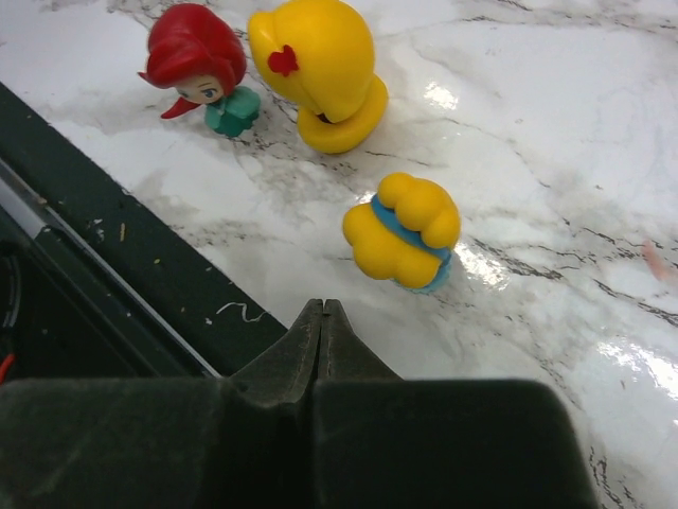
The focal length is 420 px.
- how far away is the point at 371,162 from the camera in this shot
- It's about 0.165 m away.
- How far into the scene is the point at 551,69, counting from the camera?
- Its depth is about 0.153 m.
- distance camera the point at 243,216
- The camera is 0.177 m from the point at 243,216.
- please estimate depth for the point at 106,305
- Estimated at 0.184 m.
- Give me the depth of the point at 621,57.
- 0.146 m or so.
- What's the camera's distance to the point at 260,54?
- Approximately 0.126 m.
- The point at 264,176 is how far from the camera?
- 0.178 m from the camera.
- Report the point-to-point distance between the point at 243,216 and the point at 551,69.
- Roughly 0.133 m.
